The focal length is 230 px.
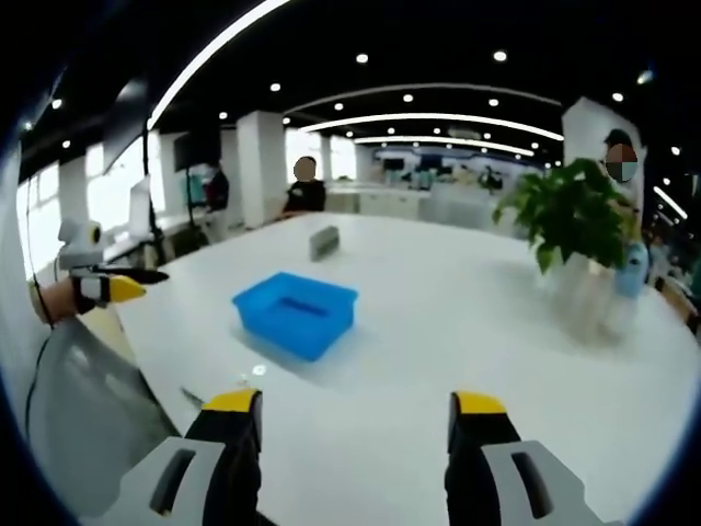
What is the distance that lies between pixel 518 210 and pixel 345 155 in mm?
6150

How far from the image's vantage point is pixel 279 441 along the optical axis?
18.1 centimetres

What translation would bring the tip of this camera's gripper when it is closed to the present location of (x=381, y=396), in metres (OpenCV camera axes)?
(0.027, 0.071, 0.113)

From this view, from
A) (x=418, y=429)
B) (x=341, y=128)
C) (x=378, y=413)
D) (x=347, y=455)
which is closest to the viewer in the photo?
(x=347, y=455)

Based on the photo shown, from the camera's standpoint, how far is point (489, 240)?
825mm

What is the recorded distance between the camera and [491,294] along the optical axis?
44.1cm

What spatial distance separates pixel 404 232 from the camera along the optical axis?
887 mm

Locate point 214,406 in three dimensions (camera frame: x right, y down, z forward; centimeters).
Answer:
(-8.3, 7.5, 10.4)

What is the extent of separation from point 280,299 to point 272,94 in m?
4.150

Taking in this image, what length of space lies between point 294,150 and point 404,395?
563.5 cm

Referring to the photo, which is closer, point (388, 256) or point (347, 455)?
point (347, 455)

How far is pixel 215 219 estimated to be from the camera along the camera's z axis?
210.8 centimetres

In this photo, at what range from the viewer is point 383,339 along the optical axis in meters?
0.330

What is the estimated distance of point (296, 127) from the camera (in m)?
4.493

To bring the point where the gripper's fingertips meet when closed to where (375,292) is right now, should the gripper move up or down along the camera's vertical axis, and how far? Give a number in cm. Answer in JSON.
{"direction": "up", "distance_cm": 3.7}

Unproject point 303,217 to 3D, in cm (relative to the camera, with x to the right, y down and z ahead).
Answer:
(-27.9, -34.6, 123.8)

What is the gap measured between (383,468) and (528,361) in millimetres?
257

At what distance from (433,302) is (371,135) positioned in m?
6.094

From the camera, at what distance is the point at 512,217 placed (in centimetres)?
192.4

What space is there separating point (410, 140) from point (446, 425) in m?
5.971

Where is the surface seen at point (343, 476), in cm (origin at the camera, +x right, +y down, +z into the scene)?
(-0.9, 17.5, 15.1)

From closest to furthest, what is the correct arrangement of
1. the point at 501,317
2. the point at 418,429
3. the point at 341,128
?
the point at 418,429
the point at 501,317
the point at 341,128

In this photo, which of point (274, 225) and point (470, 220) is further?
point (470, 220)

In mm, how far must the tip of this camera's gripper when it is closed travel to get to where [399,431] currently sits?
122

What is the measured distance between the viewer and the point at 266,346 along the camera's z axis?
1.023ft

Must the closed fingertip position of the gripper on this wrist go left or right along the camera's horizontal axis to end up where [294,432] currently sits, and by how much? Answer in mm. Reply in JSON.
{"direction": "left", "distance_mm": 65}

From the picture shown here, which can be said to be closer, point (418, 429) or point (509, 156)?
point (418, 429)
